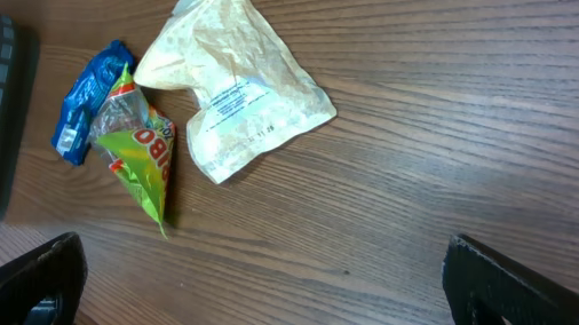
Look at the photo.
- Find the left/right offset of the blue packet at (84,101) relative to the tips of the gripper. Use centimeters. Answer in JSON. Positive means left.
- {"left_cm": 22.1}
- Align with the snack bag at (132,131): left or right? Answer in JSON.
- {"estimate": "left"}
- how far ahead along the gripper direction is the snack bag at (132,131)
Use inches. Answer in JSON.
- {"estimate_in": 10.8}
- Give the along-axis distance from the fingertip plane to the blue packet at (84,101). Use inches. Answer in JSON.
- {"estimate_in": 13.7}
